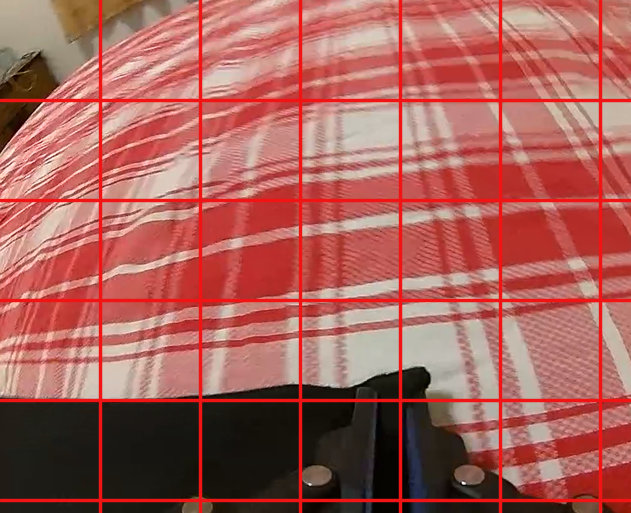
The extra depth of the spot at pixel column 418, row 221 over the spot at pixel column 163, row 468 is 4.8 cm.
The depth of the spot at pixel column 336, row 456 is 8.8 cm.
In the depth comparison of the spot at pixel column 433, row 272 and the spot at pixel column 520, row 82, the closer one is the spot at pixel column 433, row 272.
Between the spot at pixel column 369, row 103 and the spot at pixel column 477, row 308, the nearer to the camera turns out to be the spot at pixel column 477, row 308.
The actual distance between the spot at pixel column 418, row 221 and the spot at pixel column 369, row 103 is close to 12.8 cm.
